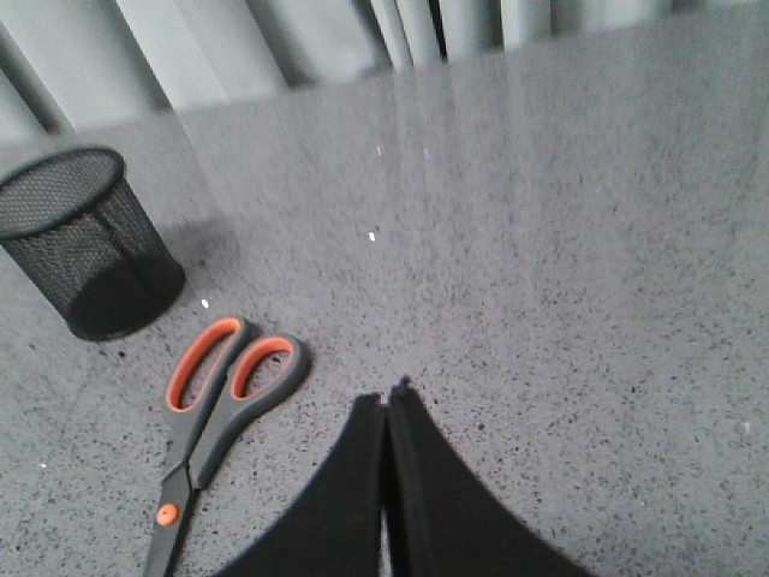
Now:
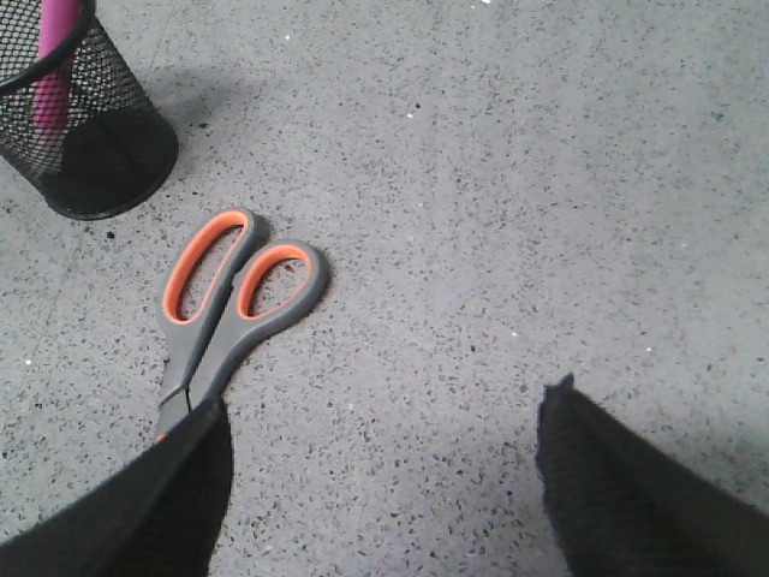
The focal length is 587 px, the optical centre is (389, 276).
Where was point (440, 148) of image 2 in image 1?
[397, 255]
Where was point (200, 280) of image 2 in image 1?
[198, 379]
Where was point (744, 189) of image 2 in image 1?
[642, 255]
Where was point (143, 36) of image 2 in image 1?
[154, 205]
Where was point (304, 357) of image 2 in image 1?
[290, 428]
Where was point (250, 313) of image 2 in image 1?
[242, 396]
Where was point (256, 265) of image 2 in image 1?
[247, 356]
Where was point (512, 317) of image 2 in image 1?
[467, 372]
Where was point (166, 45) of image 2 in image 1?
[172, 209]
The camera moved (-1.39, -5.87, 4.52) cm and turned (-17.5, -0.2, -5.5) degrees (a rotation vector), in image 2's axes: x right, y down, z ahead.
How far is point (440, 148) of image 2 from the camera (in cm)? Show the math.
Same point in image 1: (397, 255)
Lens distortion: small
With the camera's turn undone = (397, 255) rotated by (17.5, 0.2, 5.5) degrees = (411, 69)
Parallax in y = 69 - 148 = -79 px
Pixels from centre = 69 - 276 = -207 px
Depth = (focal length · move down - pixels from centre · move ahead) / parallax = (587 · (-5.87) - (-207) · 4.52) / (-79) = (-3445.69 - (-935.64)) / (-79) = -2510.05 / (-79) = 31.8 cm
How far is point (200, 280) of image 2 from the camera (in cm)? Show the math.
Same point in image 1: (198, 379)
Lens distortion: small
With the camera's turn undone = (198, 379) rotated by (17.5, 0.2, 5.5) degrees = (200, 180)
Parallax in y = 180 - 280 = -100 px
Pixels from centre = 180 - 276 = -96 px
Depth = (focal length · move down - pixels from centre · move ahead) / parallax = (587 · (-5.87) - (-96) · 4.52) / (-100) = (-3445.69 - (-433.92)) / (-100) = -3011.77 / (-100) = 30.1 cm
